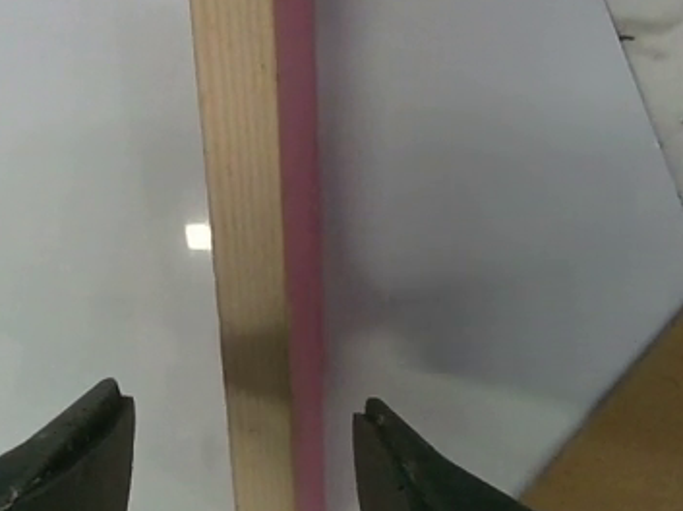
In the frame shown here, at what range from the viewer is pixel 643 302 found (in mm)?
146

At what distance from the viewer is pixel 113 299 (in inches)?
7.20

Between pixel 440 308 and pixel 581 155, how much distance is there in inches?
1.59

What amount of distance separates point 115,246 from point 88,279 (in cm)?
1.3

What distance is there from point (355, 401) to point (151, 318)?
0.05 meters

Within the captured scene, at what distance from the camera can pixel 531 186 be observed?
0.14m

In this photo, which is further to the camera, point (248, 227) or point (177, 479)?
point (177, 479)

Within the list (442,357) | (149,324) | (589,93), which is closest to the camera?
(589,93)

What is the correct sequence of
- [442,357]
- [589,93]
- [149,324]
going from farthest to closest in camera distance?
[149,324], [442,357], [589,93]

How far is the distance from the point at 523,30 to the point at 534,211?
32 mm

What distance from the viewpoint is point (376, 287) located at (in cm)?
16.1

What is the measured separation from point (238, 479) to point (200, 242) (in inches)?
2.11

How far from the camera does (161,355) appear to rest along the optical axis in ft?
0.61

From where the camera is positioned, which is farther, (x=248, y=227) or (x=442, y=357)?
(x=442, y=357)

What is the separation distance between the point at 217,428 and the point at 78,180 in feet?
0.23

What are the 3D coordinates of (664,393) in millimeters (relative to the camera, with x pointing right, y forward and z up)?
(62, 150, -27)

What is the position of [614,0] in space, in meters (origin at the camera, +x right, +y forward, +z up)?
(0.044, 0.130, 0.041)

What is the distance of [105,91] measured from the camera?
163mm

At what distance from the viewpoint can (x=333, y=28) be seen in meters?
0.14

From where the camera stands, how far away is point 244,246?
143mm

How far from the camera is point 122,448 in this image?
13.7 cm

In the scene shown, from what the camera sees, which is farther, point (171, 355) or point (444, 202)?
point (171, 355)

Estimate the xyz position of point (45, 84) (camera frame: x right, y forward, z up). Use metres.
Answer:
(-0.066, 0.167, 0.038)
